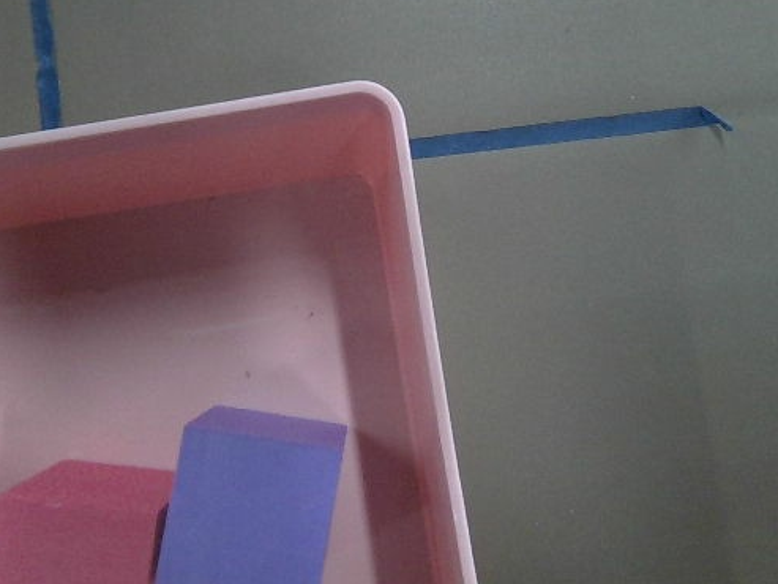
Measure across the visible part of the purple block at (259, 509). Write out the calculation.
Physical size ≈ 5.9 cm
Opposite edges: (172, 495), (329, 521)
Size in pixels = √((329 - 172)² + (521 - 495)²) = 159 px
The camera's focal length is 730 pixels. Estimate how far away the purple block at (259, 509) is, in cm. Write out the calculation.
Distance = focal length · physical size / size in pixels = 730 · 5.9 / 159 = 27.1 cm
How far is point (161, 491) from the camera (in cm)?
29.9
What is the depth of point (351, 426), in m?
0.34
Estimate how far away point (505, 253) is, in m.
0.34
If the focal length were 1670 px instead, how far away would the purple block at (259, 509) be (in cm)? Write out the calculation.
Distance = focal length · physical size / size in pixels = 1670 · 5.9 / 159 = 62.0 cm
